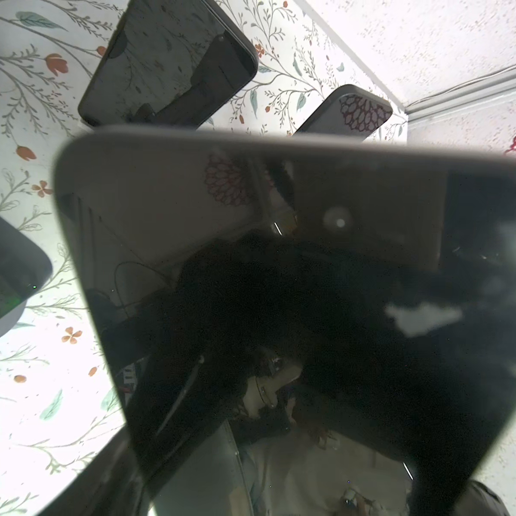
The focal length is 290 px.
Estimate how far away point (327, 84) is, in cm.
47.7
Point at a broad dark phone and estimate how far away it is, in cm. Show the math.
Position in the image: (178, 61)
Edge pixels: (100, 62), (257, 63)
Apparent span = √((257 − 100)² + (63 − 62)²) = 157 px
Real span ≈ 10.2 cm
Distance = focal length × real span ÷ apparent span = 290 × 10.2 ÷ 157 = 18.8 cm
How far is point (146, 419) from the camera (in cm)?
6.2
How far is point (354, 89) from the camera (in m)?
0.195
